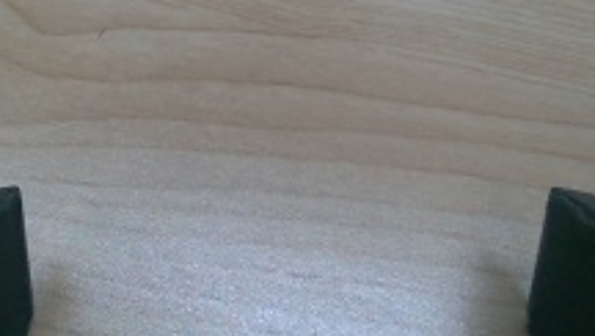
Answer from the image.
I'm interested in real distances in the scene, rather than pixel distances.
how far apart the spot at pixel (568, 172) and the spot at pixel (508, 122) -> They're about 15 millimeters apart.
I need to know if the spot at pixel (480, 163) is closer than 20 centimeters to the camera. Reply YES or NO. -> YES
